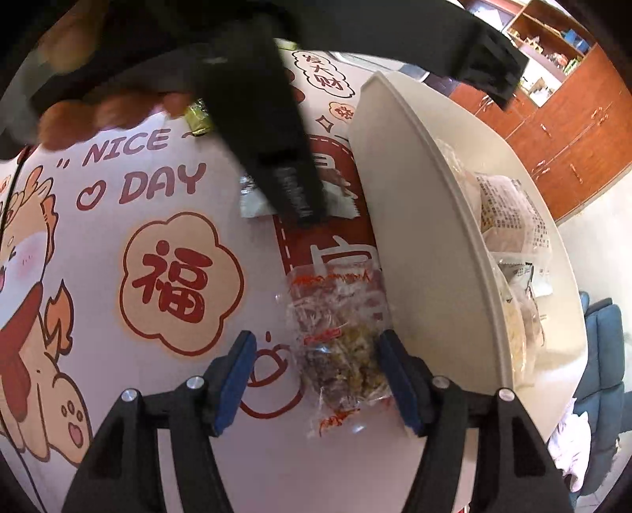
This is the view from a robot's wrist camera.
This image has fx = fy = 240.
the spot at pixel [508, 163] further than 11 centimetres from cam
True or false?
True.
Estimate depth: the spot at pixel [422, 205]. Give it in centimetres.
Maybe 12.3 centimetres.
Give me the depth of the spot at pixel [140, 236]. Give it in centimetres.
12.6 centimetres or so.
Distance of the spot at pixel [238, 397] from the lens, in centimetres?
Somewhere near 8.4 centimetres.
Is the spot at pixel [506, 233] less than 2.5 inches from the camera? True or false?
False.
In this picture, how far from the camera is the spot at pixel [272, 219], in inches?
6.4 inches from the camera.
